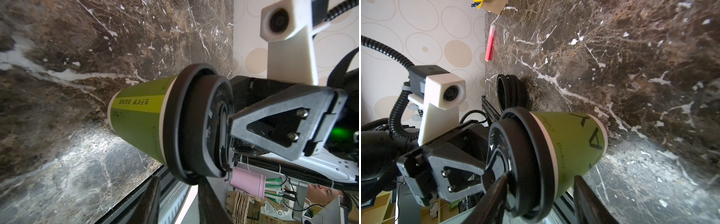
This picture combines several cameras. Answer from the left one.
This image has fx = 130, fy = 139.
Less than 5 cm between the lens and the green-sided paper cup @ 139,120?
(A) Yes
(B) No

B

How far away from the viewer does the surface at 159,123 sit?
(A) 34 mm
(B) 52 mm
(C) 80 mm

C

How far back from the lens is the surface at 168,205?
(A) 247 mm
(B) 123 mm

A

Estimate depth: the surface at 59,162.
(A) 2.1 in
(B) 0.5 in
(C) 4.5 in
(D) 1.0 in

C

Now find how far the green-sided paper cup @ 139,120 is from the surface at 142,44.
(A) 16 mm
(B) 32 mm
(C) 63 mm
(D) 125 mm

D

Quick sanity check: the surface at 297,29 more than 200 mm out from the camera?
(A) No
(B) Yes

A

